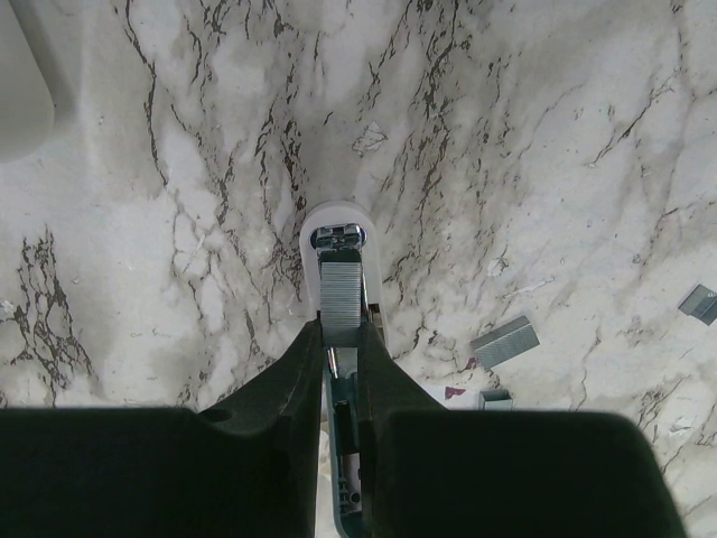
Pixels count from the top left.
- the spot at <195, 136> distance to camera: 14.2 cm.
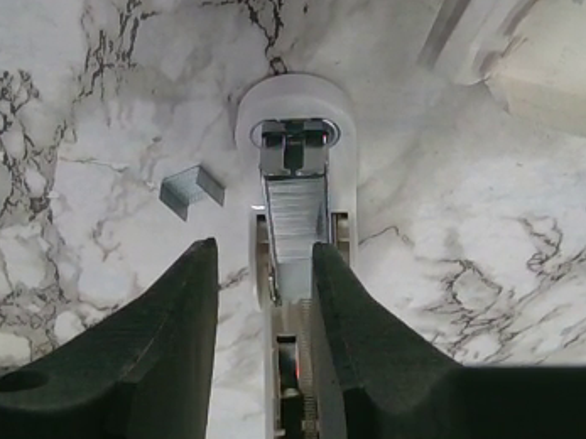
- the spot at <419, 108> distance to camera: 15.2 cm.
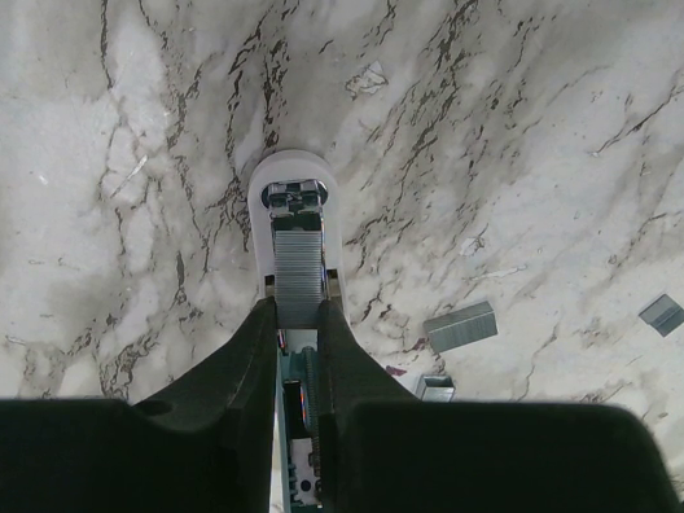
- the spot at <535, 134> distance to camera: 15.8 cm.
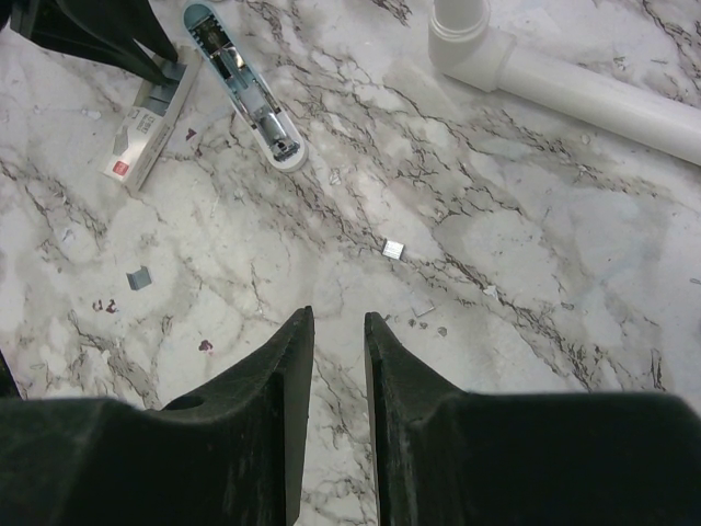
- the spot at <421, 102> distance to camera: 28.2 cm.
